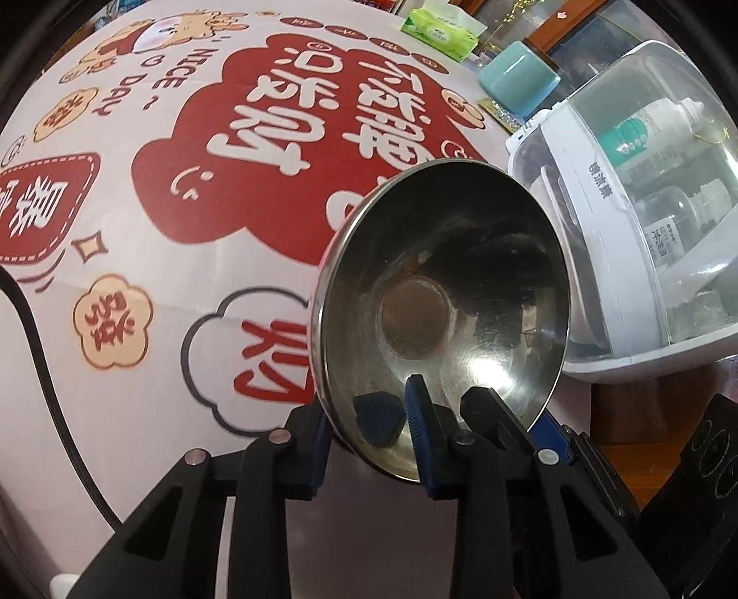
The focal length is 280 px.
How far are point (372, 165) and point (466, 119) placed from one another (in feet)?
0.627

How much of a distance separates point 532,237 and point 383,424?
10.9cm

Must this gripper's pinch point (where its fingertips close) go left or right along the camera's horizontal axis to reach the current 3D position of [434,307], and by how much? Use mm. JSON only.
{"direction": "right", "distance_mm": 34}

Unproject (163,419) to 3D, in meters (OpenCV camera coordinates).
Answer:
(-0.098, 0.051, 0.103)

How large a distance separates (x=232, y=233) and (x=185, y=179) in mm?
55

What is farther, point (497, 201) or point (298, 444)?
point (497, 201)

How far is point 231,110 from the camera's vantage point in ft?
0.517

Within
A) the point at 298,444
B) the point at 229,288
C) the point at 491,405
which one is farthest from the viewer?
the point at 229,288

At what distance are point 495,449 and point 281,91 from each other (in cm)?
27.6

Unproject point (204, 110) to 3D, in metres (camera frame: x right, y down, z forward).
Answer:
(-0.125, -0.156, 0.149)

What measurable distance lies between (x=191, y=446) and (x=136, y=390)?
1.53 inches

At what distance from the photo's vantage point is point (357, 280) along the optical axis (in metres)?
0.116

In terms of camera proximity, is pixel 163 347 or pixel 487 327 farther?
pixel 487 327

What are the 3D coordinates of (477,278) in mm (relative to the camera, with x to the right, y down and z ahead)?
(56, -18, 137)

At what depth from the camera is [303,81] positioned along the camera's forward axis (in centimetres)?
19.2

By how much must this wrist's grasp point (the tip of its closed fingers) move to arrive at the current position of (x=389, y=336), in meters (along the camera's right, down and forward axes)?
(0.011, -0.024, 0.004)

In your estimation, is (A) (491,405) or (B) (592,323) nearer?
(A) (491,405)

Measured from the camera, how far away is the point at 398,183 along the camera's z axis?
0.305 ft

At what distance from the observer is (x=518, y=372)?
130 millimetres

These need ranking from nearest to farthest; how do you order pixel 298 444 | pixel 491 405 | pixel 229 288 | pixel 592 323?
pixel 298 444 → pixel 491 405 → pixel 229 288 → pixel 592 323

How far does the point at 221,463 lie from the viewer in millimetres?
68

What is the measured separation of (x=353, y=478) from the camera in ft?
0.431

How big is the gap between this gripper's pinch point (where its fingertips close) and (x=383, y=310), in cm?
3.7

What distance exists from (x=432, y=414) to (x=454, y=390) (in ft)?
0.167

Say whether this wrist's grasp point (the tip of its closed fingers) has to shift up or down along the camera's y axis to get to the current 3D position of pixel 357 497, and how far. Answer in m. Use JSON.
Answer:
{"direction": "down", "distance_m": 0.064}

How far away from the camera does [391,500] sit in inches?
5.31

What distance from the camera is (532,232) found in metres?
0.114
